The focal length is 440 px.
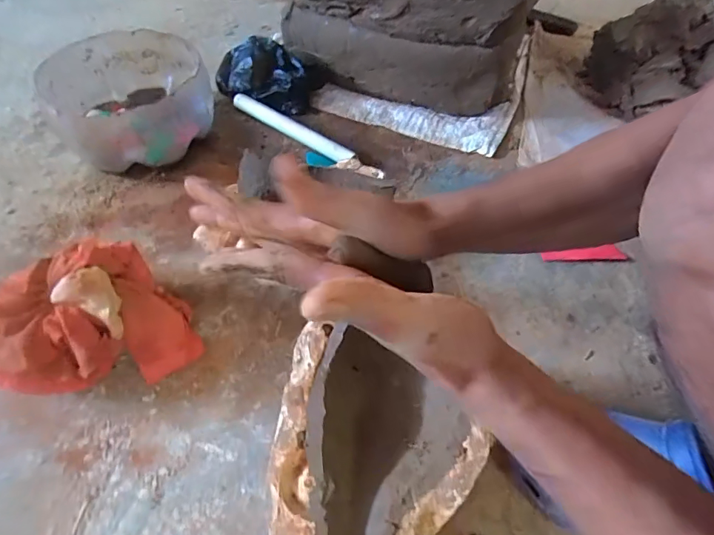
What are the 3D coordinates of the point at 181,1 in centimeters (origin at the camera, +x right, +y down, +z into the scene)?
(-45.9, -69.9, 107.3)

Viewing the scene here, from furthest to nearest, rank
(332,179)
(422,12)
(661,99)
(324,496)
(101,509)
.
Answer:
(661,99)
(422,12)
(332,179)
(101,509)
(324,496)

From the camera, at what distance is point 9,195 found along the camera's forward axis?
63.3cm

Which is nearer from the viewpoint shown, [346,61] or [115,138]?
[115,138]

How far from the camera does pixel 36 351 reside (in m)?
0.40

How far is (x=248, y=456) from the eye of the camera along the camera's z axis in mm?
458

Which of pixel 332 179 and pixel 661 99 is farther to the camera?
pixel 661 99

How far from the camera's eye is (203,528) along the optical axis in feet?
1.38

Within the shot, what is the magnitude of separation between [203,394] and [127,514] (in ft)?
0.41

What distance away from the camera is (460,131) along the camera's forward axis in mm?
741

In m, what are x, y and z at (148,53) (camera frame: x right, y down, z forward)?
(-0.359, -0.370, 0.710)

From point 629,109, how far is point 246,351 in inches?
28.62

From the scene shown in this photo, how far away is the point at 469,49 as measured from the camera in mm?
654

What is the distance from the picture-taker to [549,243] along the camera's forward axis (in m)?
0.33

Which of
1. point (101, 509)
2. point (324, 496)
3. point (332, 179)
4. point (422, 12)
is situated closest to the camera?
point (324, 496)

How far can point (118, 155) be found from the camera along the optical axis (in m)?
0.60

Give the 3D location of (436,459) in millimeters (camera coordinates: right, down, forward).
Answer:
(67, 162, 391)

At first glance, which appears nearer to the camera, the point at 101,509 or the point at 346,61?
the point at 101,509

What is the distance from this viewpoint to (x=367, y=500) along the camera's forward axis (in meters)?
0.41

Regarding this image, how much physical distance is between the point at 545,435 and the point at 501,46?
632 millimetres

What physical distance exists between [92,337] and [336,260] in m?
0.29

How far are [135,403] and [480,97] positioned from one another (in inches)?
26.34

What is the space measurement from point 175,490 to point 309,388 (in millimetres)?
170
